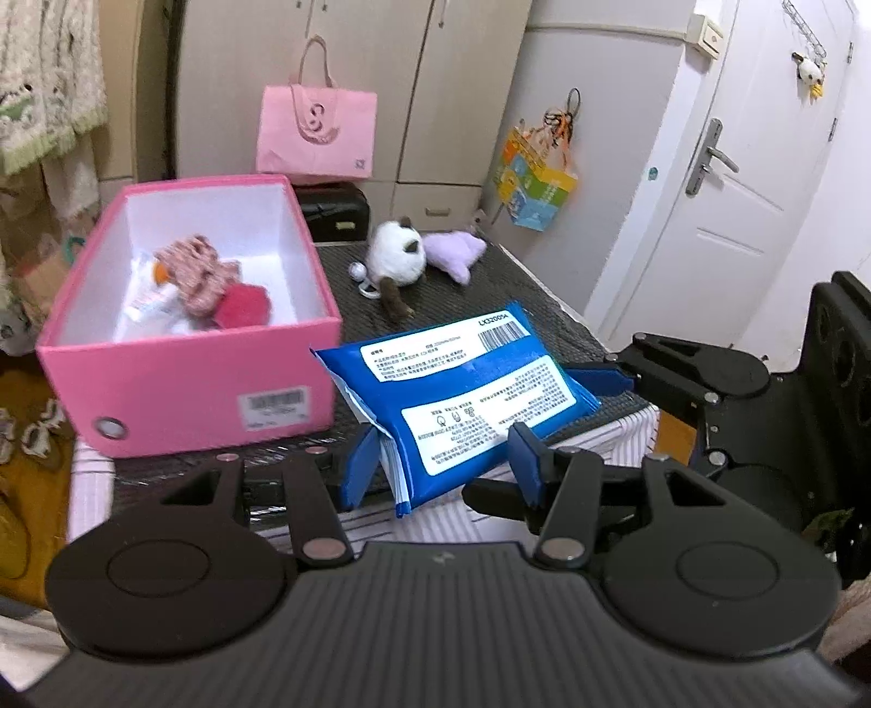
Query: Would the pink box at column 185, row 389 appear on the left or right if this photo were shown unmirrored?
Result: left
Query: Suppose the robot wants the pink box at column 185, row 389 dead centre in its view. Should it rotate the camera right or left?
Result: left
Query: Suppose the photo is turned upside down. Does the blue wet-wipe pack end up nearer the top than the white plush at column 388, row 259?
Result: yes
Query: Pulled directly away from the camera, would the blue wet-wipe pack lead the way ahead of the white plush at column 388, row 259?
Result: no
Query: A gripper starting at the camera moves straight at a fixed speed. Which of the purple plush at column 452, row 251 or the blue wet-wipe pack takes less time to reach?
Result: the blue wet-wipe pack
